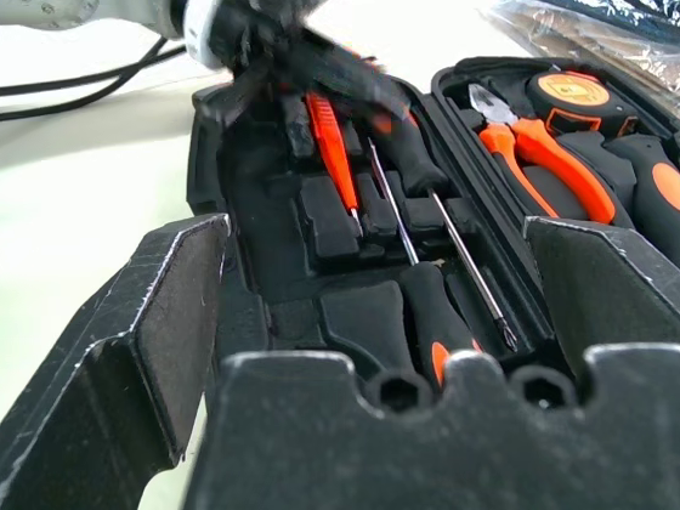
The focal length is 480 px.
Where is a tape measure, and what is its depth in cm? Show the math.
Position in the image: (571, 91)
Opposite edges: (531, 101), (631, 106)
Size in pixels = sqrt((631 - 531)^2 + (106 - 101)^2) = 100 px
Physical size: about 6.1 cm
Distance = focal length * physical size / size in pixels = 480 * 6.1 / 100 = 29.3 cm
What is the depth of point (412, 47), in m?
0.412
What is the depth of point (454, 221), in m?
0.238
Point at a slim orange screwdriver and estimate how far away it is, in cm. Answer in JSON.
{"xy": [330, 153], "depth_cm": 25.9}
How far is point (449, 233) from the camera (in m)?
0.233
